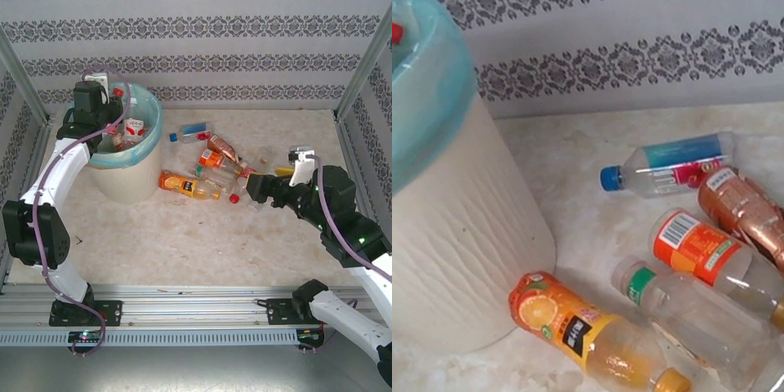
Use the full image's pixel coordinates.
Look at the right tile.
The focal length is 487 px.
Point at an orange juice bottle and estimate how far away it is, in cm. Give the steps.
Location: (597, 343)
Edges: (584, 370), (616, 316)
Size in the image = sqrt((616 - 584)^2 + (370 - 316)^2) = 63 px
True size ≈ 5.6 cm
Distance from the camera = focal length * true size / size in the image = 487 * 5.6 / 63 = 43.3 cm
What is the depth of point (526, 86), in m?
0.791
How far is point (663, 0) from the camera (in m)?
0.592
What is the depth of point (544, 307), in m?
0.477
